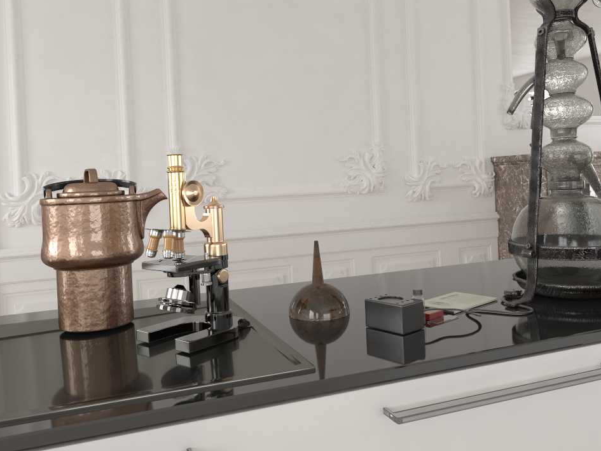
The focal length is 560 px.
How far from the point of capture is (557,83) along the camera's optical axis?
3.45ft

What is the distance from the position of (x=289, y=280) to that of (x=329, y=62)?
1.52 meters

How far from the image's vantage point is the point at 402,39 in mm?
3993

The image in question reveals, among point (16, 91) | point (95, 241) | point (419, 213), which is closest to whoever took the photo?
point (95, 241)

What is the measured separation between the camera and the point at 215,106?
11.7ft

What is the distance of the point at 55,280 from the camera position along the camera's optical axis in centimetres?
329

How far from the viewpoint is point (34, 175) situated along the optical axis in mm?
3215

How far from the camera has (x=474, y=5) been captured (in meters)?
4.17

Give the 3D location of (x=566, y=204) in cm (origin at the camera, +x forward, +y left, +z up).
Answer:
(104, -49, 4)

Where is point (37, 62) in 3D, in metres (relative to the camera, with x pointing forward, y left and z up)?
(3.19, 1.51, 0.94)

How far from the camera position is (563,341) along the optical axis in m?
0.83

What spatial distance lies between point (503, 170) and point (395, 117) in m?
0.95

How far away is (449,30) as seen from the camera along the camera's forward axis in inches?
162

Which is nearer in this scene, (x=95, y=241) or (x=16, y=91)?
(x=95, y=241)

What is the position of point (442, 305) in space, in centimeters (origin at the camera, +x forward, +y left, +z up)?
(103, -26, -14)

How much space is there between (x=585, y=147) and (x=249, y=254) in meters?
2.78

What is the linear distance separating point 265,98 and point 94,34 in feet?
3.64

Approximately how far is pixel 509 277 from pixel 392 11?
3138 millimetres

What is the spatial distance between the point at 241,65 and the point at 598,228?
2.94 meters

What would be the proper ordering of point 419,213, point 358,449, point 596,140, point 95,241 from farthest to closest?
point 596,140 > point 419,213 > point 95,241 > point 358,449

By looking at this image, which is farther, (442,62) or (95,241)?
(442,62)

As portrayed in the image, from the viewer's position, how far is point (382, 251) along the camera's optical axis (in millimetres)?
4024
